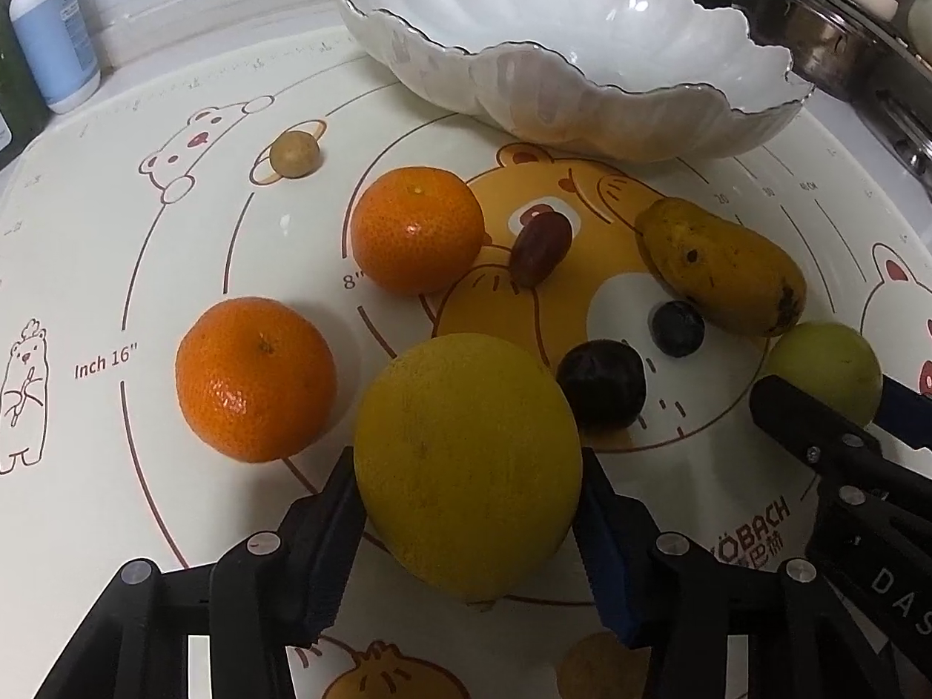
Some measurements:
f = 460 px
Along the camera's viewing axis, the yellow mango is one hundred forty-two millimetres out.
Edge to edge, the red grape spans nineteen millimetres.
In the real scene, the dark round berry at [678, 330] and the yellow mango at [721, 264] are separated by twenty-nine millimetres, point to point.
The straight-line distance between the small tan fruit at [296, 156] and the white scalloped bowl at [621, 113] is one hundred thirty-seven millimetres.
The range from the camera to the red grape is one hundred sixty-two millimetres.
